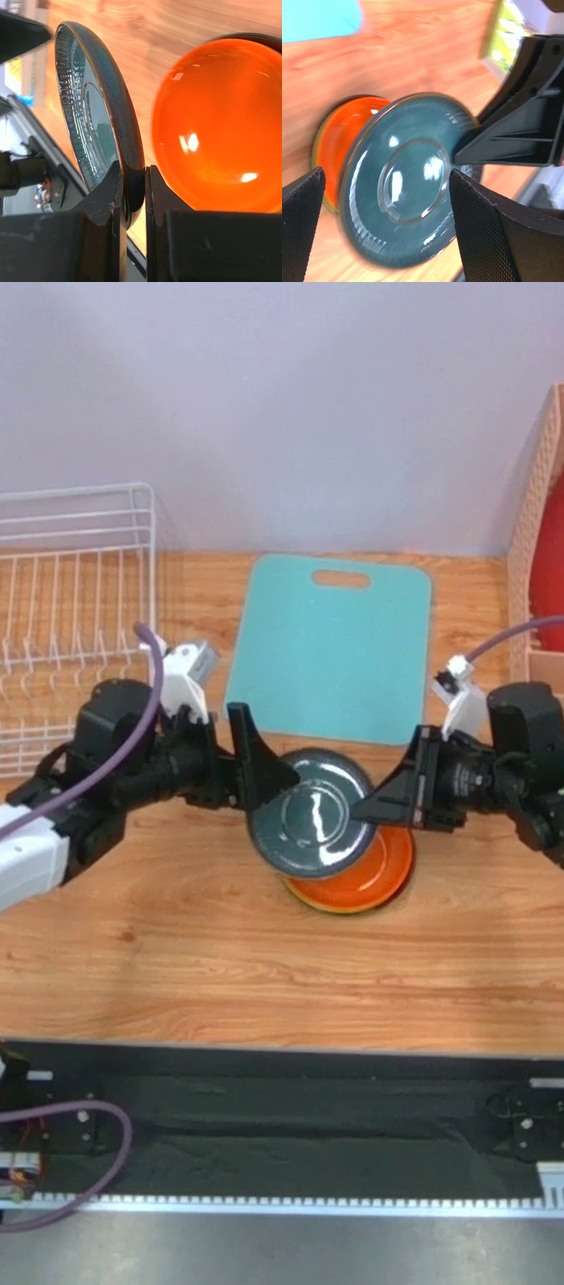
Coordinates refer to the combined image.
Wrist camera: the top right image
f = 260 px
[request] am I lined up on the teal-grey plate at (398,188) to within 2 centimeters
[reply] no
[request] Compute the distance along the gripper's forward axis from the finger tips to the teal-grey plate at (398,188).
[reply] 1.8 centimeters or so.
